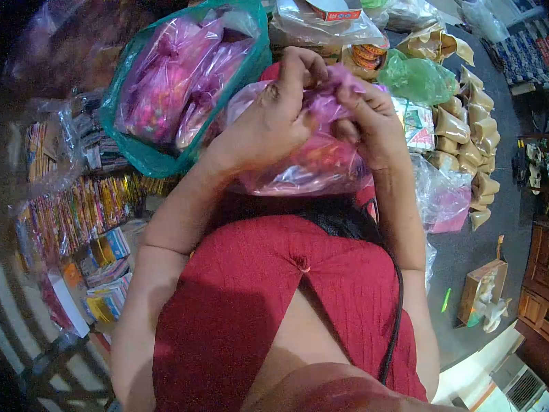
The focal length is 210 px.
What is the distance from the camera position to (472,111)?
54.6 cm

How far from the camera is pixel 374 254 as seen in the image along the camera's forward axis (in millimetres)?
222

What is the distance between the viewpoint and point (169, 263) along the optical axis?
220 mm

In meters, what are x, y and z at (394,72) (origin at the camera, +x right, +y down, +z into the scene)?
(0.436, -0.512, 0.584)

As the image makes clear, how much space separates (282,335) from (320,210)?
0.228 m

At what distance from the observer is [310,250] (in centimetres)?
20.4

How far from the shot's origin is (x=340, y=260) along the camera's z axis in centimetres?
20.2

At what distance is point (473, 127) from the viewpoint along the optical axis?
541 millimetres

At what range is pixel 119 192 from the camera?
20.09 inches

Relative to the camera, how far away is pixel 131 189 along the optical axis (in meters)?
0.573

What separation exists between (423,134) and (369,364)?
82.6 cm

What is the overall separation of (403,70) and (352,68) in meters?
0.201

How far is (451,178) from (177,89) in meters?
0.939

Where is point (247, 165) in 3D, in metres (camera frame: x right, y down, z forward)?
(-0.024, -0.036, 0.186)

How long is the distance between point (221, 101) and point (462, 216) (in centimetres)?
107.9

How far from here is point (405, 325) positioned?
0.504 ft

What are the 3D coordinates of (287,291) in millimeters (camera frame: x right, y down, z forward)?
(10, 71, 165)

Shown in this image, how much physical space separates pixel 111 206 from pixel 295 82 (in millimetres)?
575
